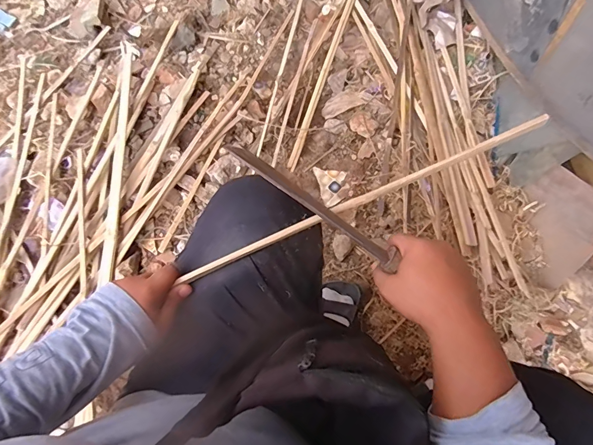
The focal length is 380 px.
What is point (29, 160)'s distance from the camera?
0.95 metres

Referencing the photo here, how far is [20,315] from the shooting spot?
2.555ft

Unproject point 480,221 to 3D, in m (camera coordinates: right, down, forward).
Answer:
(0.393, -0.003, 0.805)

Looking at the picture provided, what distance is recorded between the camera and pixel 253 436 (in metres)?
0.32

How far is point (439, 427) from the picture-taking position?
1.030 feet

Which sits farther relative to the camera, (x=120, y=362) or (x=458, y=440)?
(x=120, y=362)

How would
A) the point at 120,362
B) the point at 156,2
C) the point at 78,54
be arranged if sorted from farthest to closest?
the point at 156,2, the point at 78,54, the point at 120,362

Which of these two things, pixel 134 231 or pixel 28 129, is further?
pixel 28 129

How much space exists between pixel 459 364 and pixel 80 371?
1.186 ft

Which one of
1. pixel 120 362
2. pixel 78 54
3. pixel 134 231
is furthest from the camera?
pixel 78 54

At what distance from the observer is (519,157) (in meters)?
0.88

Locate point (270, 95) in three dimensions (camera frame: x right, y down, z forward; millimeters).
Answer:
(-73, -358, 1061)

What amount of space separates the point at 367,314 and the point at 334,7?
0.84 meters

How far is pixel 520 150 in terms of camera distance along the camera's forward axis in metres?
0.85

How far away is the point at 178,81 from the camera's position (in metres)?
1.04

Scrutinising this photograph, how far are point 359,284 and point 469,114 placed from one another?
1.661 feet

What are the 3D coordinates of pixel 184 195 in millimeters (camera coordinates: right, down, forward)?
(-273, -65, 913)

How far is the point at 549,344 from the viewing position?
0.73 metres

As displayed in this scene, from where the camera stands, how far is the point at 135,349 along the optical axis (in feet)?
1.32

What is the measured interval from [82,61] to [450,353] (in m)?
1.22

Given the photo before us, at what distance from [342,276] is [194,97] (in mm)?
612

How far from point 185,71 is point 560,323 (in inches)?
43.84

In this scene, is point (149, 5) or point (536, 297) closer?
point (536, 297)
